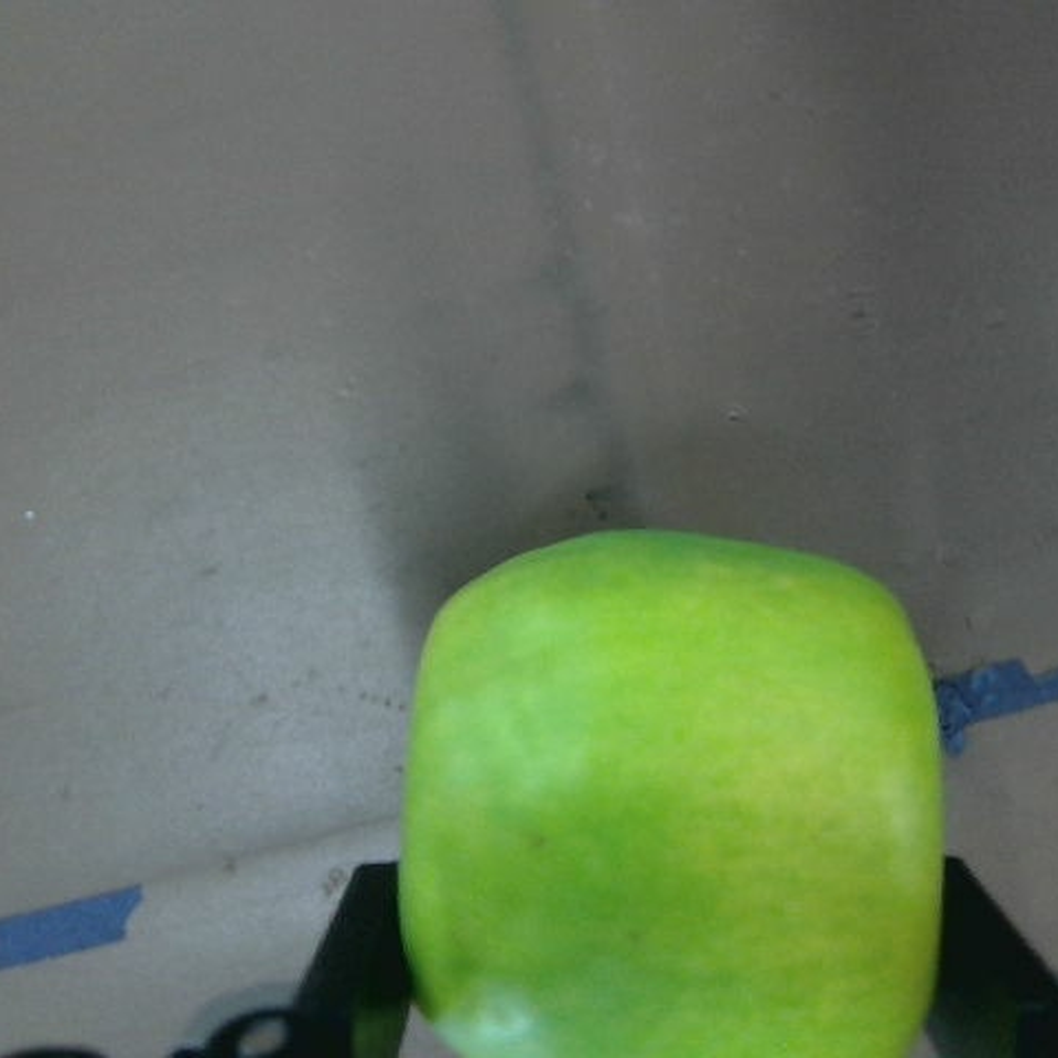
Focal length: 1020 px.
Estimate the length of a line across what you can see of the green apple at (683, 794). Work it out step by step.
Real span ≈ 6.6 cm
Edges: (406, 794), (940, 794)
Span in the image = 940 - 406 = 534 px
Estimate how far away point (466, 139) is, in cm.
16.5
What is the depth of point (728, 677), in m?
0.117
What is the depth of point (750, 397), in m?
0.174
